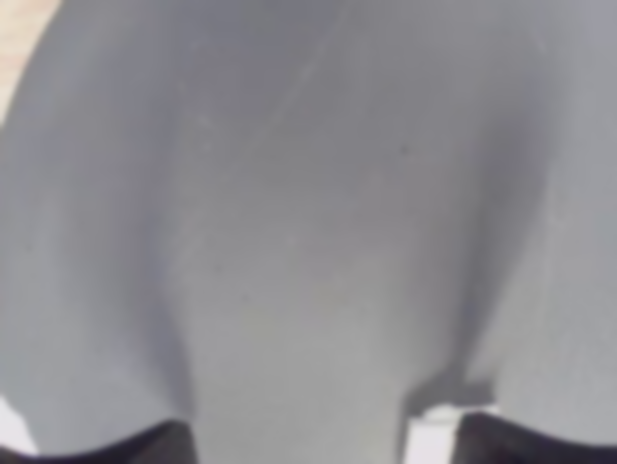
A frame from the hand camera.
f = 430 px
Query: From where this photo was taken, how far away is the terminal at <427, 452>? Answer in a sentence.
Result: It's about 81 mm away.
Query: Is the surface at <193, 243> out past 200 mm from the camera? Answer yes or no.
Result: no
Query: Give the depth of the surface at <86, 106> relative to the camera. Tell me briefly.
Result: Looks like 93 mm.
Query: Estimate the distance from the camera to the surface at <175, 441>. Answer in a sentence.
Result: That's 70 mm.
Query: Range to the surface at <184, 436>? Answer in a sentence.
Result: It's roughly 75 mm from the lens.
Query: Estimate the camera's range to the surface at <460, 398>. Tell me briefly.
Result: Estimated at 88 mm.
